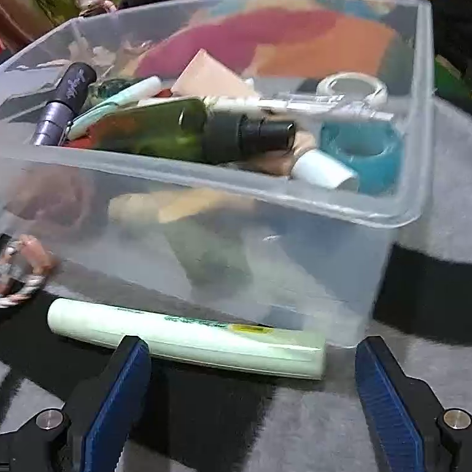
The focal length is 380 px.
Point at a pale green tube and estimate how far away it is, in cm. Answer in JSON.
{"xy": [190, 334], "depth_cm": 12.1}
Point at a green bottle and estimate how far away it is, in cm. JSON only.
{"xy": [159, 131], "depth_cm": 15.6}
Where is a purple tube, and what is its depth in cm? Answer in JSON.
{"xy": [64, 100], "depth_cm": 22.5}
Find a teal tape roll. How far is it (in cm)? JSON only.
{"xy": [359, 150], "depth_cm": 16.6}
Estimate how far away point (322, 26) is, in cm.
18.1
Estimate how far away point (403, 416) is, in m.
0.075
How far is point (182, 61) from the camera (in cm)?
23.5
